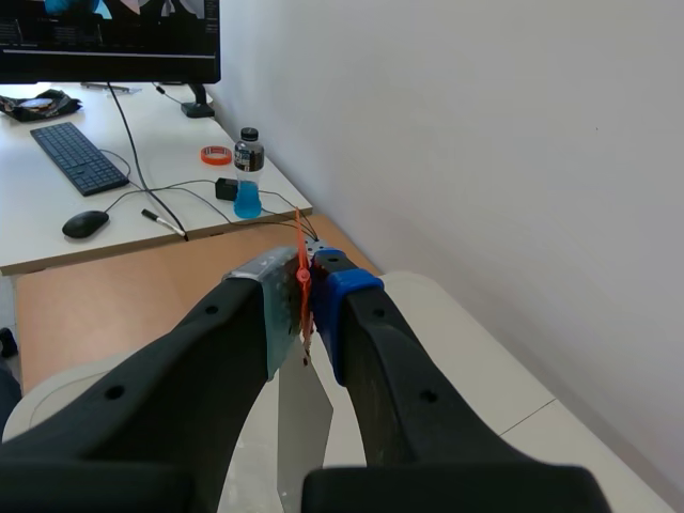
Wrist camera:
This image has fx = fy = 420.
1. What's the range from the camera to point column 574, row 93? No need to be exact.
21 inches
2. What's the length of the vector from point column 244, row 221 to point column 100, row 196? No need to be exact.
14 inches
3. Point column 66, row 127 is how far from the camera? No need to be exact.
50 inches
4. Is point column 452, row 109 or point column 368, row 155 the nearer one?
point column 452, row 109
